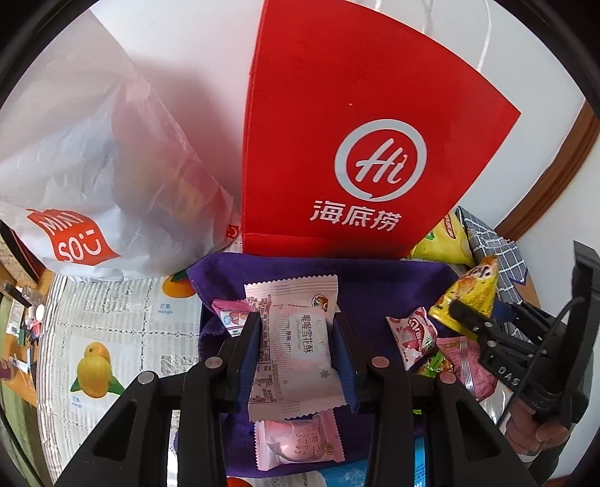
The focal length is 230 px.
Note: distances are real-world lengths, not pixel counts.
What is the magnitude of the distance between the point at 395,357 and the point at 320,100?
0.258 m

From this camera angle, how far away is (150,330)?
0.649 ft

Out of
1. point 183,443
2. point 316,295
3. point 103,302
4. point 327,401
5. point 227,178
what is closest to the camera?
point 183,443

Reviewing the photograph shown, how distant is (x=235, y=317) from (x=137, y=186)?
0.405ft

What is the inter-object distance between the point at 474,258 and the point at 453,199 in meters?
0.226

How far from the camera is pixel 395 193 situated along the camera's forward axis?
0.647 feet

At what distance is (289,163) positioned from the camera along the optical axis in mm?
167

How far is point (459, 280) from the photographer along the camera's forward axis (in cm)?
18.0

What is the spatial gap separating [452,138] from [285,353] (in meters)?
0.204

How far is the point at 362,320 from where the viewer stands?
252mm

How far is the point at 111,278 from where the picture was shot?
0.210 m

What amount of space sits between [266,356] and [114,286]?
0.231 m

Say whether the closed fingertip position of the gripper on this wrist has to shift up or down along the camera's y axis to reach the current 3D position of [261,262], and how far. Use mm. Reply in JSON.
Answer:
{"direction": "up", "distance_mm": 32}

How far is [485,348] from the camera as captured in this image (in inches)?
4.64

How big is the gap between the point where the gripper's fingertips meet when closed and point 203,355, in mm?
94

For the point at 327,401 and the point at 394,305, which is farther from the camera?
the point at 394,305

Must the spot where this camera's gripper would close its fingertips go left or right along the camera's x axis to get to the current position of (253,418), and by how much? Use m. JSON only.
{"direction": "left", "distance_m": 0.021}

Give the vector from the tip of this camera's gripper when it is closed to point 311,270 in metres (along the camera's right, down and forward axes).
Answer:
(0.017, -0.024, 0.122)

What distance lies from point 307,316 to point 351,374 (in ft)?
0.139

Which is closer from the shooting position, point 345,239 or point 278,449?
point 278,449

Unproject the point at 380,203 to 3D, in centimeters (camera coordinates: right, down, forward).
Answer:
(8.1, -5.5, 20.8)

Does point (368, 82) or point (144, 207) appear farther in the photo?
point (144, 207)

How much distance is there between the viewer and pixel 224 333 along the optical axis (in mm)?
185

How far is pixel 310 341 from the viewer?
0.342 ft

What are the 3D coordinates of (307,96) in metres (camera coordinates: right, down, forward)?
(0.007, -0.105, 0.120)

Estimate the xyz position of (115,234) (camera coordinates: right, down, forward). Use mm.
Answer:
(-141, -20, 139)

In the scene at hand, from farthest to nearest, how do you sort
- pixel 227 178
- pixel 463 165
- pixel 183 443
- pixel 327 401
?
pixel 227 178 → pixel 463 165 → pixel 327 401 → pixel 183 443
